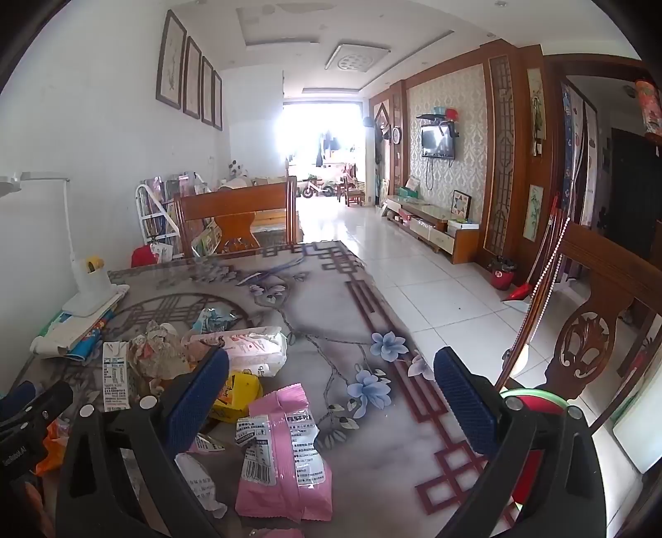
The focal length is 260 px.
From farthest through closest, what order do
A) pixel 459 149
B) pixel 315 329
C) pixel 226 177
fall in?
pixel 226 177, pixel 459 149, pixel 315 329

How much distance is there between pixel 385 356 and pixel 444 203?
10.303ft

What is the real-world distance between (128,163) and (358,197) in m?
4.533

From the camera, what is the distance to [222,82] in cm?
242.2

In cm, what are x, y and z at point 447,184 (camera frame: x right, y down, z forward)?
(147.2, -119.7, 283.9)

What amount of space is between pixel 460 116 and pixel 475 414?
3242mm

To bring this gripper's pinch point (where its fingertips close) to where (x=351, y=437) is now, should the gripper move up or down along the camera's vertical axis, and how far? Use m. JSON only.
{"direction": "down", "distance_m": 0.133}

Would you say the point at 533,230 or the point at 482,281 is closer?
the point at 533,230

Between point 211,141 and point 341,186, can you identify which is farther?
point 341,186

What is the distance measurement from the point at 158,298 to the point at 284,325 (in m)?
0.346

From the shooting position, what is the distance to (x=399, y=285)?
2059mm

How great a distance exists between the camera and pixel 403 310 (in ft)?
5.725

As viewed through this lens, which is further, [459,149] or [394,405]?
[459,149]

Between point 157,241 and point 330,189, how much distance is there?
4.540 meters

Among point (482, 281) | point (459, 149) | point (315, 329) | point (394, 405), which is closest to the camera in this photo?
point (394, 405)

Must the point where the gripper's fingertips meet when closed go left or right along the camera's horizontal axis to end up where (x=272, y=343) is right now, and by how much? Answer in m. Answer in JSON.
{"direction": "left", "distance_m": 0.070}

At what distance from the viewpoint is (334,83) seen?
11.621ft

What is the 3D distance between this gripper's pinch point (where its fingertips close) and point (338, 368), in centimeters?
21.7

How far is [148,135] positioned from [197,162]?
3.115 ft

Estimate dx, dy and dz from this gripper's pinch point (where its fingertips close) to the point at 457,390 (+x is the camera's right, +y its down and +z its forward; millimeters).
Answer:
(46, 5, -49)

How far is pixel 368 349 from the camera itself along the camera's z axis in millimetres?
361

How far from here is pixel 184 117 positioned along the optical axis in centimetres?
142.8

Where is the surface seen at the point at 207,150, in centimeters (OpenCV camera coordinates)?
(-126.1, -130.6, 213.5)

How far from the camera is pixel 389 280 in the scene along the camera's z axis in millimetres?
2147

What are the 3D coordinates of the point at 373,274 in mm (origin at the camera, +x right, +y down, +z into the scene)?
(376, -45, 2264)

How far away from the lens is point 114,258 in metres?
0.767

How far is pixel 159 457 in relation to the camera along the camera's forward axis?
40mm
